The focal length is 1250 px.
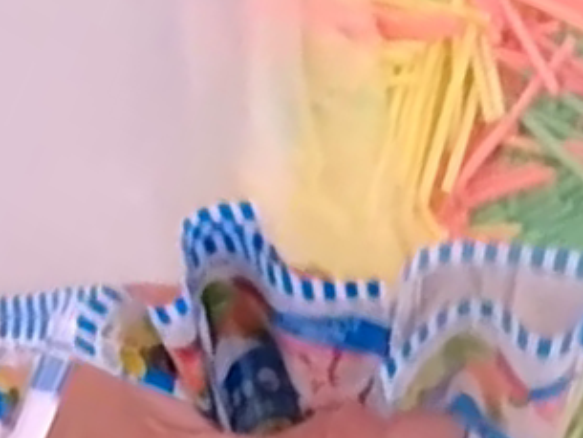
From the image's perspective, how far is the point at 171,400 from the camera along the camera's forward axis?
26.9cm

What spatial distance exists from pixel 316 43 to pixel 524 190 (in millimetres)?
81

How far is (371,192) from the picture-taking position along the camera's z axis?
38.7cm

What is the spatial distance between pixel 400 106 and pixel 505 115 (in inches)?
1.28

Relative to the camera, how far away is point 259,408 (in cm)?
29.8

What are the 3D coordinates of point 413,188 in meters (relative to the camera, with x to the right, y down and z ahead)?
(0.037, -0.009, 0.380)

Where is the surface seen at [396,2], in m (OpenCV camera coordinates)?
(0.033, -0.068, 0.397)

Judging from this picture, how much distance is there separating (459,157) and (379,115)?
1.11 inches

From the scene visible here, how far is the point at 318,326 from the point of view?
0.833ft

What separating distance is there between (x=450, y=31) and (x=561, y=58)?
0.117 feet

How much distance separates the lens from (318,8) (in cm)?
41.2

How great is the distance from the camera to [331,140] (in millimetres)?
396

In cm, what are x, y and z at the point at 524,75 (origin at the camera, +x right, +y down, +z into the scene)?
(7.3, -4.5, 38.9)

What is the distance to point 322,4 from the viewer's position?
41.3cm

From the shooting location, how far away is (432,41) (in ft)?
1.297

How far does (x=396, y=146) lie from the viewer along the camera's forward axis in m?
0.385

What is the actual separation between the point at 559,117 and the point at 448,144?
0.036 meters
